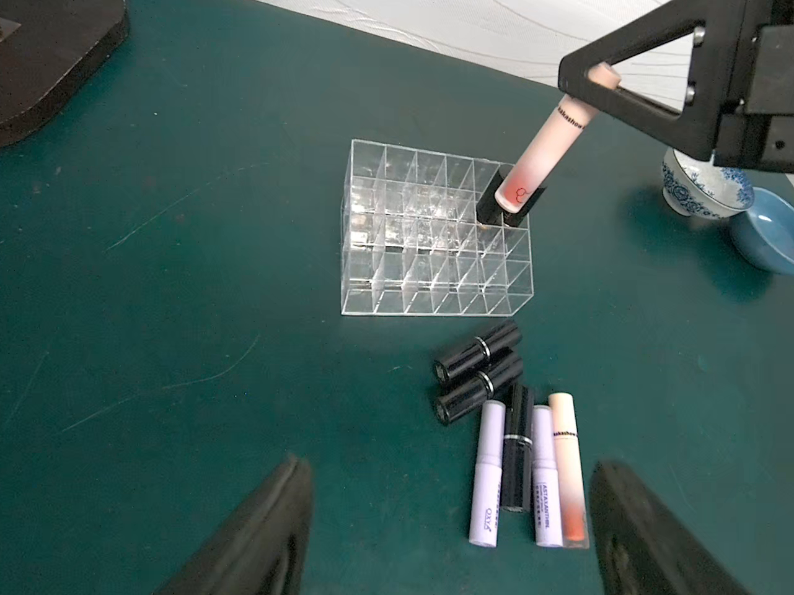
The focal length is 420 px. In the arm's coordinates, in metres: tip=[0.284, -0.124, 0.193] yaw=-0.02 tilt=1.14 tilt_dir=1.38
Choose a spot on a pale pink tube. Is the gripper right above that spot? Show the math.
Pale pink tube: at (572, 114)
Where the gripper would land: (341, 541)
Gap right in the image ≈ 0.063 m
Gap up in the image ≈ 0.155 m
Image right, in the arm's axes = (cos(yaw), sin(yaw)) = (cos(-0.02), sin(-0.02)) = (1.000, -0.020)
Image up, in the arm's axes = (-sin(yaw), cos(yaw)) = (0.020, 1.000)
Move = gap right * image right + gap up * image up = 0.063 * (1.000, -0.020) + 0.155 * (0.020, 1.000) = (0.066, 0.154) m
Target = tip + move = (0.284, -0.124) + (0.066, 0.154) = (0.350, 0.030) m
Length of the move = sqrt(0.066^2 + 0.154^2) = 0.168 m
Lined up (within 0.02 m)? 0.168 >= 0.02, so no
